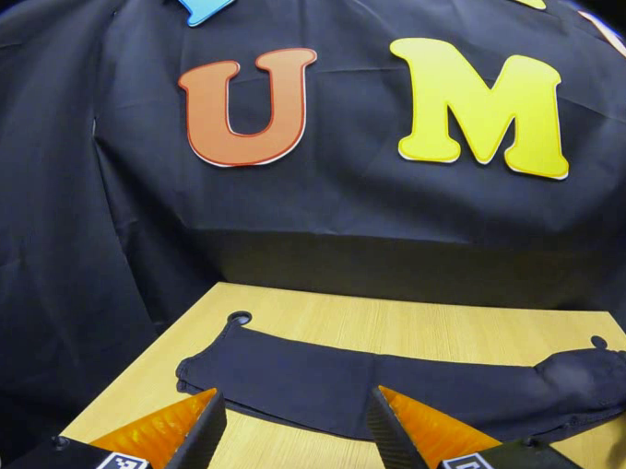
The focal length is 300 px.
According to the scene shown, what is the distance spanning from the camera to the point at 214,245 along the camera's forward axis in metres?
0.700

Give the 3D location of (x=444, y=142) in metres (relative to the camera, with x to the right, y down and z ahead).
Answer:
(0.239, -0.200, 0.482)

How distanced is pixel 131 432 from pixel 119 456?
26 mm

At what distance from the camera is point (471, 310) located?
0.585 meters

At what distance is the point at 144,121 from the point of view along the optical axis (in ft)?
2.008

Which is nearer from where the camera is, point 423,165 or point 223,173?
point 423,165

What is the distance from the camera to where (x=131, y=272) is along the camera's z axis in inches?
28.56

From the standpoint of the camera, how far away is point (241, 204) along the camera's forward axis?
24.98 inches

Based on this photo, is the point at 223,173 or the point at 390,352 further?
the point at 223,173

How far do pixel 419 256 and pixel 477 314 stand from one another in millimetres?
212

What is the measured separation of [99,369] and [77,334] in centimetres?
14.6

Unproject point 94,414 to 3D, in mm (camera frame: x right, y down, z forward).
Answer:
(-359, 310, 290)

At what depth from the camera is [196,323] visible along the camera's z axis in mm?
590

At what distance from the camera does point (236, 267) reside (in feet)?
2.366

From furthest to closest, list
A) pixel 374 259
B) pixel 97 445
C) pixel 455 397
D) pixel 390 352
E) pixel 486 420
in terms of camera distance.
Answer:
1. pixel 374 259
2. pixel 390 352
3. pixel 455 397
4. pixel 486 420
5. pixel 97 445

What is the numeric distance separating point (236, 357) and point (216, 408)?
0.369 metres

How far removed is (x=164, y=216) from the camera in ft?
2.302

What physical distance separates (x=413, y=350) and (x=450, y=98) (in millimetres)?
535

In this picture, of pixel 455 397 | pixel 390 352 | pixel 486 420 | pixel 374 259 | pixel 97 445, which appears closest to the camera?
pixel 97 445

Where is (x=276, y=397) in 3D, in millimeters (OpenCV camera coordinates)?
(-53, 267, 365)

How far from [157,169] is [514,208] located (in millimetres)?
802

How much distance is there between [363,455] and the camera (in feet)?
0.858

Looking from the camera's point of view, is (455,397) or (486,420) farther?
(455,397)
